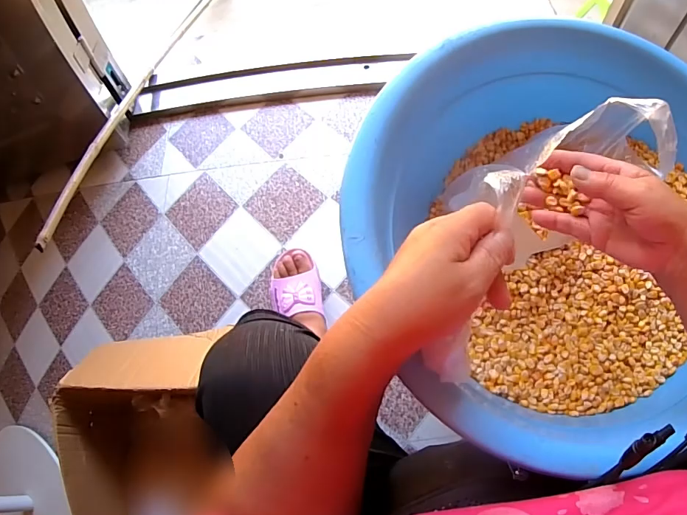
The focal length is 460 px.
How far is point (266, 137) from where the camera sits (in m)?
1.008

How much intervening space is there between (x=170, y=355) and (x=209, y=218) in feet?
1.399

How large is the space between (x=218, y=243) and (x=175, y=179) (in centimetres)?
20.8

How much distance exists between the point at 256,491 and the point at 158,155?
93.5 cm

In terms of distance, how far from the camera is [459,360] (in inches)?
11.21

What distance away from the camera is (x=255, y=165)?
0.989 meters

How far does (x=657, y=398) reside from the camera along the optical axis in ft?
1.192

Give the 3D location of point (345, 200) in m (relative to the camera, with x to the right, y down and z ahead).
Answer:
(0.002, -0.044, 0.358)

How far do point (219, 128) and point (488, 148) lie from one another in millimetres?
725

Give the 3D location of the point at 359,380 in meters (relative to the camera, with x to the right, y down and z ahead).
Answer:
(0.007, 0.075, 0.270)

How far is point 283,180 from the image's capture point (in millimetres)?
965

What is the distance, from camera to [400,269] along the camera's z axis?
27.4cm

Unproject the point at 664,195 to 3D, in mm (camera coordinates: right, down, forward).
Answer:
(230, -42, 266)

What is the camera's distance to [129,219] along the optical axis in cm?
98.2

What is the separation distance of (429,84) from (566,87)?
0.593ft

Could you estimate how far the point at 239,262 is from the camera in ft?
3.001

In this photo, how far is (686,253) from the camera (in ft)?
0.862

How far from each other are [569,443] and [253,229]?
76.6 centimetres
